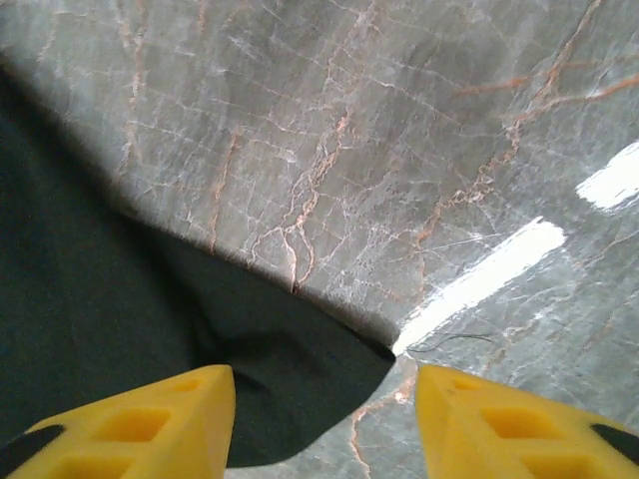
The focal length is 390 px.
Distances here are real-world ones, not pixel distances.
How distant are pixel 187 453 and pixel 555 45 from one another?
14.2cm

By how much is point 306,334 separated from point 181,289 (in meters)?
0.066

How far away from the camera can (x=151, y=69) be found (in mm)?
157

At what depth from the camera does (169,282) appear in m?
0.191

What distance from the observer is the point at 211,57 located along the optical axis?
14.8 cm

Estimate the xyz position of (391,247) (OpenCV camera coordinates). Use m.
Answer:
(0.027, 0.005, 0.156)

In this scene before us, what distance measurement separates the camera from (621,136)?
0.121 meters

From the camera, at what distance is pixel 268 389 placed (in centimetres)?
18.9

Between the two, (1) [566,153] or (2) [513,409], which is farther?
(1) [566,153]

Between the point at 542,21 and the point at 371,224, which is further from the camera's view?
the point at 371,224

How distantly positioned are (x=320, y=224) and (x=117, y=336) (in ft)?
0.418

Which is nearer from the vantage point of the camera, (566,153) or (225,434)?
(225,434)

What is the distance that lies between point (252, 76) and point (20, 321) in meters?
0.195

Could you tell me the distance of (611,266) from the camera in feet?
0.443

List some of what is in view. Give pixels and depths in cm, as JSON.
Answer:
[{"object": "black t-shirt", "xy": [90, 319], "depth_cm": 20.3}]

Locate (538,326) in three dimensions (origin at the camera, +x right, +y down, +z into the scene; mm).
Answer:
(84, 35, 150)

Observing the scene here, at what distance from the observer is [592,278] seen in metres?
0.138

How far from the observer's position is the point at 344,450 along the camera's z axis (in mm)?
205
